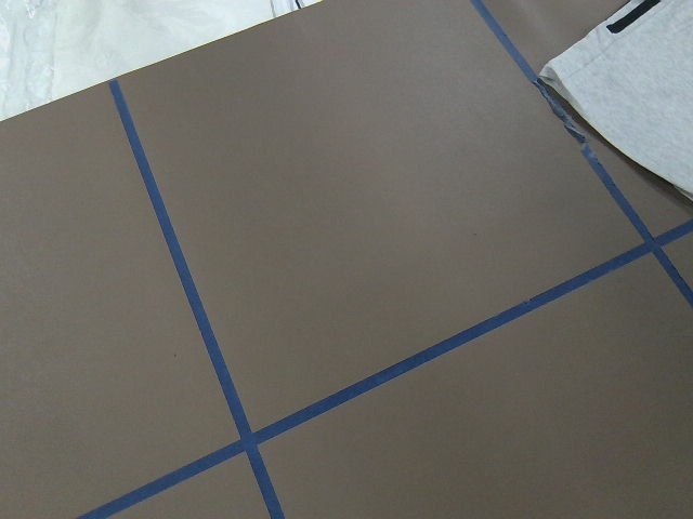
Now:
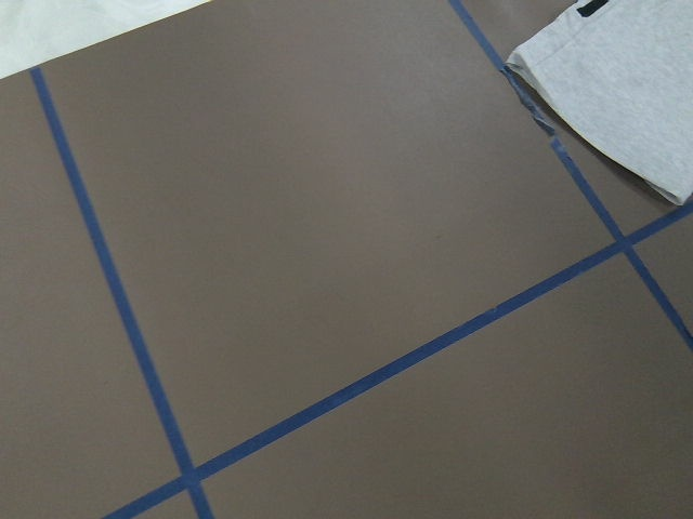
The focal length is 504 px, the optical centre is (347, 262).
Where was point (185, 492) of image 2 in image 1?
[244, 453]
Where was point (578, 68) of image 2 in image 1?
[608, 81]
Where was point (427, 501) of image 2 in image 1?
[462, 475]
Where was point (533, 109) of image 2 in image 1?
[564, 119]
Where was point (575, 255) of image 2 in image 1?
[605, 253]
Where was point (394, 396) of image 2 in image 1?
[433, 378]
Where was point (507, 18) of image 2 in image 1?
[540, 35]
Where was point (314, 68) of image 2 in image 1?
[361, 81]
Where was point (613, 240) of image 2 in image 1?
[642, 241]
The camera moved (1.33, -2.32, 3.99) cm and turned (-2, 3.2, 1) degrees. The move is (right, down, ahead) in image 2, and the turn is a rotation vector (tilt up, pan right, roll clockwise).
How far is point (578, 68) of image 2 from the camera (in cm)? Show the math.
In image 1: (608, 81)
Lens distortion: small
With the camera's turn undone = (608, 81) rotated by (2, -3.2, -1) degrees = (573, 62)
Shift in y = 62 - 68 = -6 px, too small to triangulate
Depth ≈ 49.2 cm
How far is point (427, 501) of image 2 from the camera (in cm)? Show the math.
In image 1: (462, 475)
Lens distortion: small
With the camera's turn undone = (462, 475) rotated by (2, -3.2, -1) degrees = (435, 451)
Shift in y = 451 - 501 = -50 px
Pixels from centre = 451 - 262 = 189 px
Depth = (focal length * move down - pixels from centre * move ahead) / shift = (504 * (-2.32) - 189 * 3.99) / (-50) = (-1169.28 - 754.11) / (-50) = -1923.39 / (-50) = 38.5 cm
